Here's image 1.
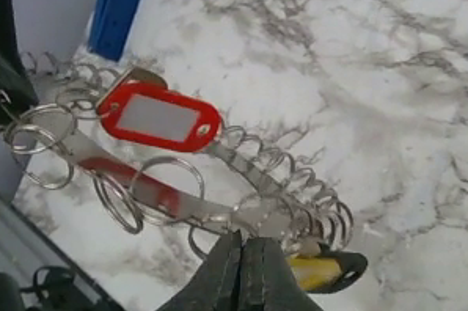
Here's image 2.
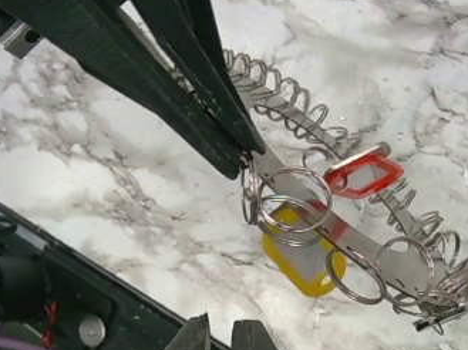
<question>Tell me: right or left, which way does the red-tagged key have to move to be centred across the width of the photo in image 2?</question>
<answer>left</answer>
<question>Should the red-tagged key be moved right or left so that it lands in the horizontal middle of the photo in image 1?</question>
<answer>right</answer>
